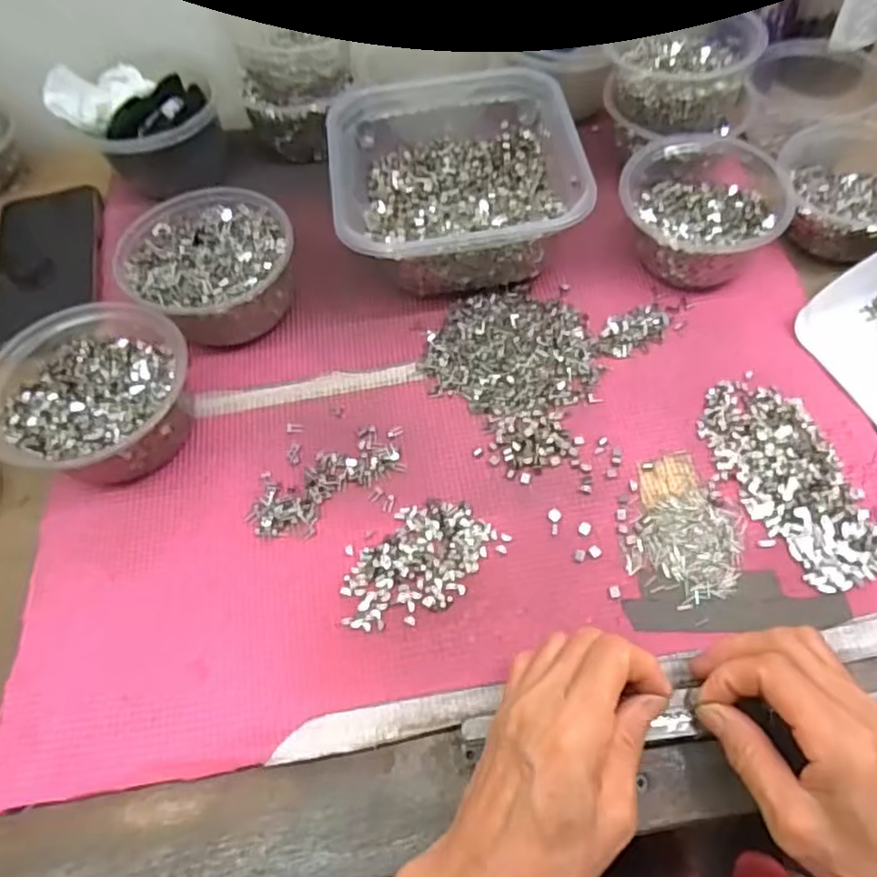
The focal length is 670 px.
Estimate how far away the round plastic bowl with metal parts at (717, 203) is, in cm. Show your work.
Edges: (620, 204), (794, 204)
Actual span: about 12.7 cm
Span in the image = 794 - 620 = 174 px
Distance from the camera = focal length * actual span / span in the image = 670 * 12.7 / 174 = 48.9 cm
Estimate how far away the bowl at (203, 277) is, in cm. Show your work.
Edges: (112, 267), (291, 267)
Actual span: about 12.6 cm
Span in the image = 291 - 112 = 179 px
Distance from the camera = focal length * actual span / span in the image = 670 * 12.6 / 179 = 47.2 cm
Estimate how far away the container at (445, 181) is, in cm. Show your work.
Edges: (329, 183), (596, 183)
Actual span: about 19.9 cm
Span in the image = 596 - 329 = 267 px
Distance from the camera = focal length * actual span / span in the image = 670 * 19.9 / 267 = 49.9 cm
